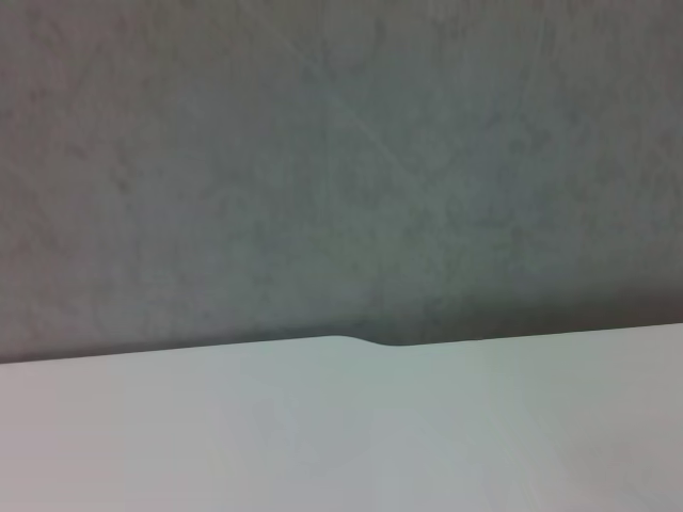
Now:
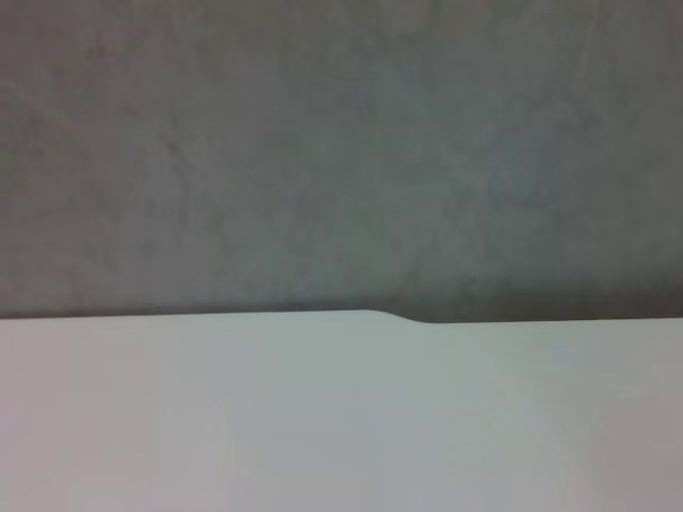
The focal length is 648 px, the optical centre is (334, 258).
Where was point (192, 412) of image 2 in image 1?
[155, 457]
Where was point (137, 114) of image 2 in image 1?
[84, 155]
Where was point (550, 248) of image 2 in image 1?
[511, 264]
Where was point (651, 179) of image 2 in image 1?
[606, 192]
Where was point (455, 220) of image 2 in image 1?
[415, 242]
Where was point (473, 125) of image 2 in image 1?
[426, 148]
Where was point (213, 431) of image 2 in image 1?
[176, 476]
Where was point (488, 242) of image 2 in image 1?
[449, 262]
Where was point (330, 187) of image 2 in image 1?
[287, 216]
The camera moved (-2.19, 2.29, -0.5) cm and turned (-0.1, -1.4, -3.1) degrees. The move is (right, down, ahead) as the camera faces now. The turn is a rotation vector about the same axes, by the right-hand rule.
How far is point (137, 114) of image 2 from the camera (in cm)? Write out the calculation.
Same point in image 1: (84, 155)
Lens distortion: small
Corrected for the turn = (84, 155) rotated by (0.1, 1.4, 3.1) degrees = (108, 142)
Shift in x = 108 − 137 = -29 px
Pixels from centre = 108 − 334 = -226 px
Depth = (focal length × move right − pixels from centre × move ahead) / shift = (648 × (-2.19) − (-226) × (-0.5)) / (-29) = (-1419.12 − 113) / (-29) = -1532.12 / (-29) = 52.8 cm
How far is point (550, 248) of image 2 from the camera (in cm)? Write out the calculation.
Same point in image 1: (511, 264)
Lens distortion: small
Corrected for the turn = (511, 264) rotated by (0.1, 1.4, 3.1) degrees = (528, 273)
Shift in y = 273 − 248 = 25 px
Pixels from centre = 273 − 258 = 15 px
Depth = (focal length × move down − pixels from centre × move ahead) / shift = (648 × 2.29 − 15 × (-0.5)) / 25 = (1483.92 − (-7.5)) / 25 = 1491.42 / 25 = 59.7 cm
